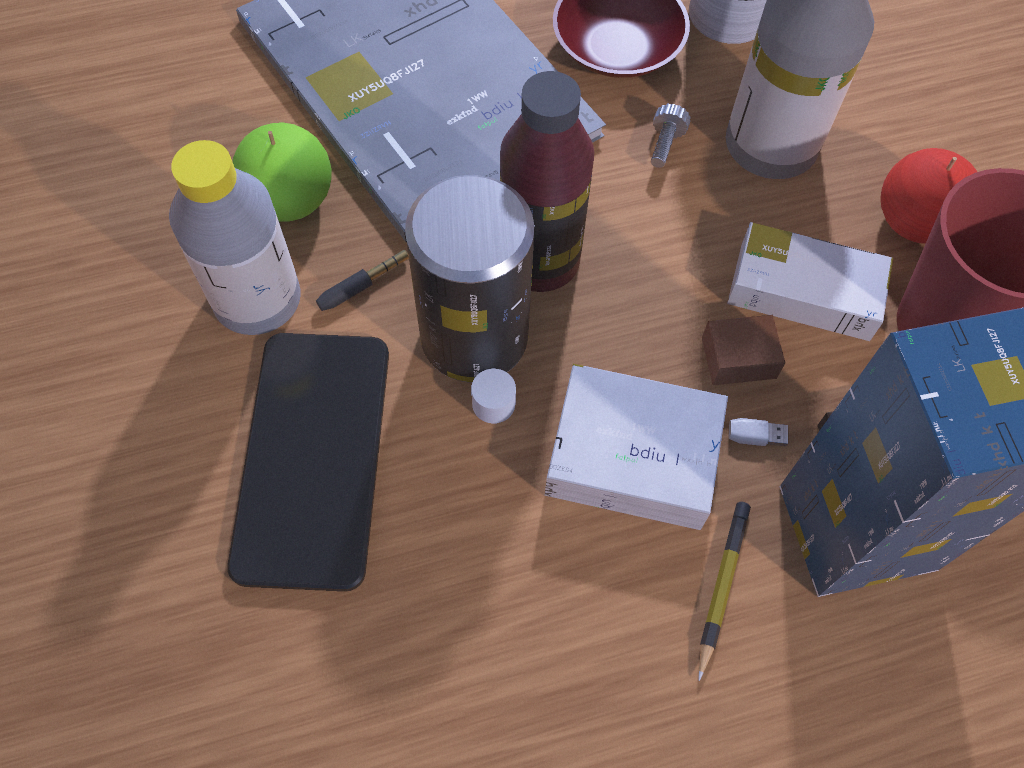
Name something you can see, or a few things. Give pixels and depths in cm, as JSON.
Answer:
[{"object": "plug", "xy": [758, 432], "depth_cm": 59.2}, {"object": "pencil", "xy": [723, 584], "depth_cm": 55.4}]

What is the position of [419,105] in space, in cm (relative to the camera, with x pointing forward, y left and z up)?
(69.0, 6.3, 18.9)

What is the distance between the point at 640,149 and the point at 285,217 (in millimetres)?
242

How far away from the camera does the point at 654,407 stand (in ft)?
1.884

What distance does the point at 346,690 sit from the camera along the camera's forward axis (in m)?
0.534

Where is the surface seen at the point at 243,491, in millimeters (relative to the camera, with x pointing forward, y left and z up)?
(573, 151, -60)

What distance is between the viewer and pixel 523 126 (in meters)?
0.532

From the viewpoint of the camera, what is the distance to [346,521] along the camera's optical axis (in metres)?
0.566

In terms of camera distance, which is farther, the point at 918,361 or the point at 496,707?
the point at 496,707

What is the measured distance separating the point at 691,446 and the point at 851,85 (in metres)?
0.322

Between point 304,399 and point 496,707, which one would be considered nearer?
point 496,707

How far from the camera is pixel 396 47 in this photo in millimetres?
713

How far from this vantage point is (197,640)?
21.44 inches

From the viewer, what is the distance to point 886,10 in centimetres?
75.0

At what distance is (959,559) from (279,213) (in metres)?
0.448

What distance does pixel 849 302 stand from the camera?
2.007ft

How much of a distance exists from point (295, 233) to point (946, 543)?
0.425 metres

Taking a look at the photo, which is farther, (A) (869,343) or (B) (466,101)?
(B) (466,101)
